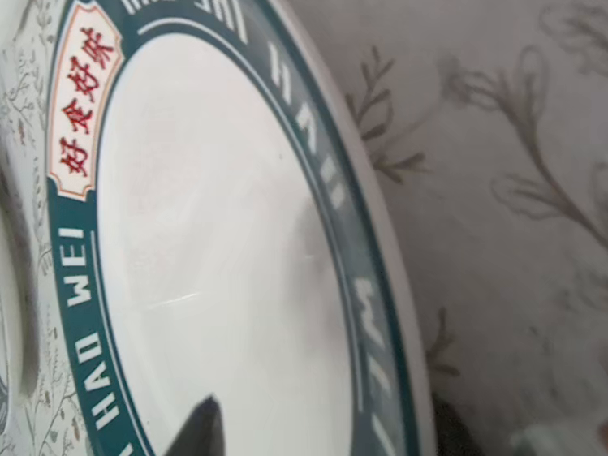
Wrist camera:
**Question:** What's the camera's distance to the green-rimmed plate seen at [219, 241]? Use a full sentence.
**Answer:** Along the camera's viewing axis, the green-rimmed plate seen at [219, 241] is 140 mm out.

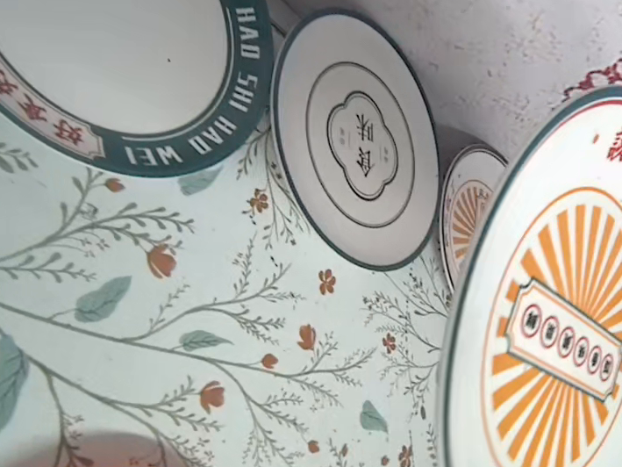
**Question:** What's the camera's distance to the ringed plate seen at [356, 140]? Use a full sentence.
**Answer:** Along the camera's viewing axis, the ringed plate seen at [356, 140] is 445 mm out.

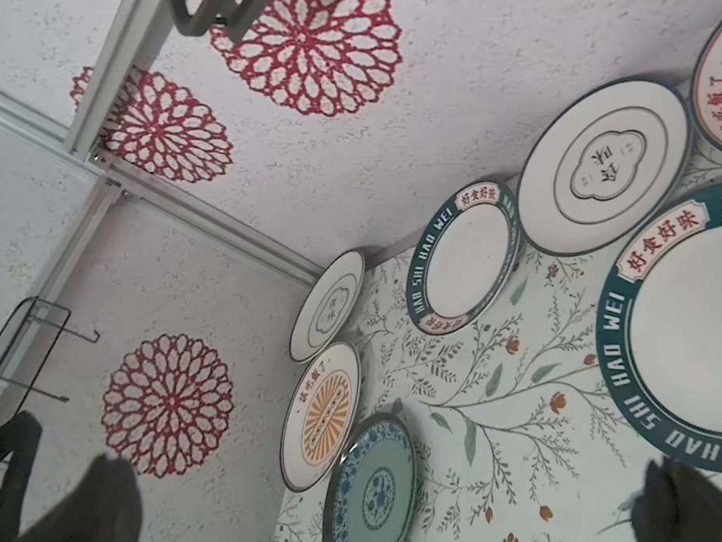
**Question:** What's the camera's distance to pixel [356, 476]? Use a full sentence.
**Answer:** Along the camera's viewing axis, pixel [356, 476] is 616 mm out.

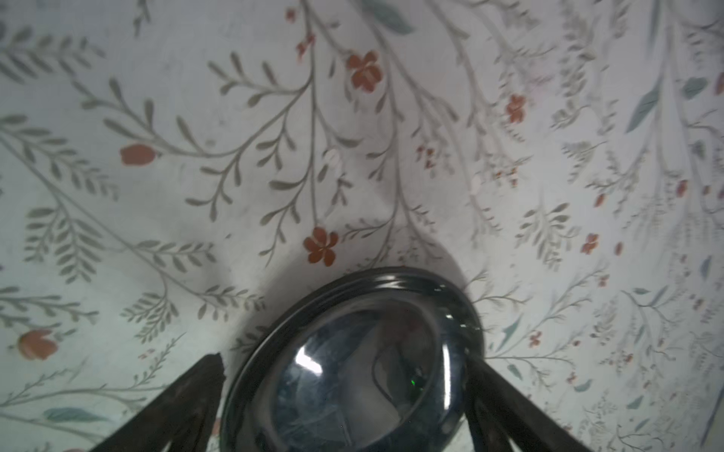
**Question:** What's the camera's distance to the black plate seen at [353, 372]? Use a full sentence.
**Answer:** Along the camera's viewing axis, the black plate seen at [353, 372] is 140 mm out.

